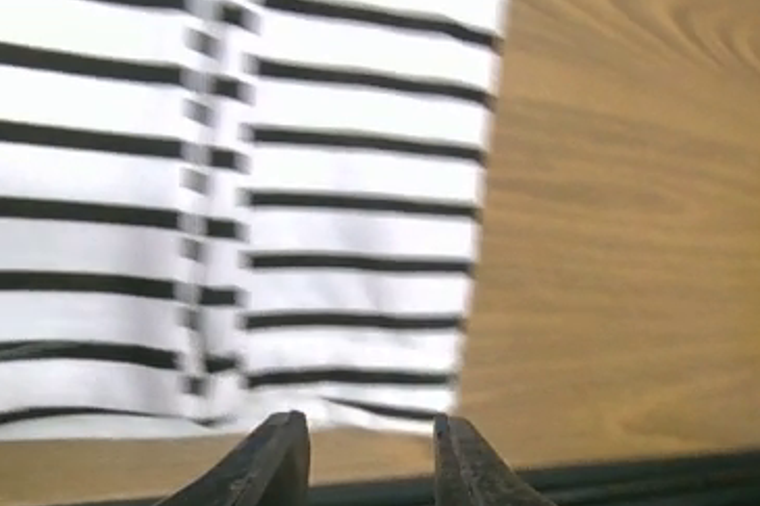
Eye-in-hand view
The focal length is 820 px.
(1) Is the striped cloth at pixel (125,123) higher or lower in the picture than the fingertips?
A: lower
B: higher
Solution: B
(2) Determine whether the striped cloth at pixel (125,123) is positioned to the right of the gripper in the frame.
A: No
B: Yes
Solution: A
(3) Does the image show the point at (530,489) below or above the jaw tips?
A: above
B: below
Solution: B
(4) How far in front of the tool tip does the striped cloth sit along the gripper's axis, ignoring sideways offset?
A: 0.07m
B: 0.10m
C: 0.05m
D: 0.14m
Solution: B
